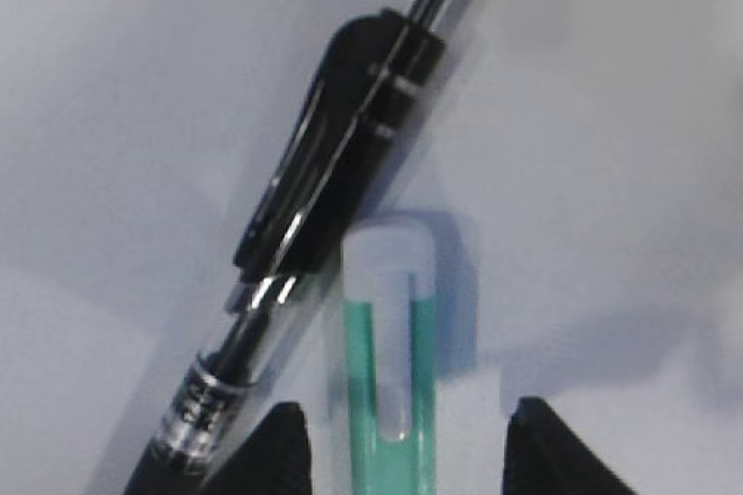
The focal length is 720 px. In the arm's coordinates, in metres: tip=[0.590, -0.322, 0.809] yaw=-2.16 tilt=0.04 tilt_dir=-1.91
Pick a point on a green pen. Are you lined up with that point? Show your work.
Green pen: pixel (391, 432)
Spot straight below the gripper: (403, 417)
Offset right in the image: about -0.003 m
Offset up in the image: about -0.003 m
Image right, in the arm's axes = (cos(yaw), sin(yaw)) = (cos(-2.16), sin(-2.16)) = (-0.556, -0.831)
Image up, in the arm's axes = (-sin(yaw), cos(yaw)) = (0.831, -0.556)
Move = offset right * image right + offset up * image up = -0.003 * (-0.556, -0.831) + (-0.003) * (0.831, -0.556) = (-0.001, 0.004) m
New position = tip + move = (0.590, -0.322) + (-0.001, 0.004) = (0.589, -0.318) m
Length of the move = sqrt((-0.001)^2 + 0.004^2) = 0.004 m
Lined up (within 0.02 m)? 0.004 < 0.02, so yes
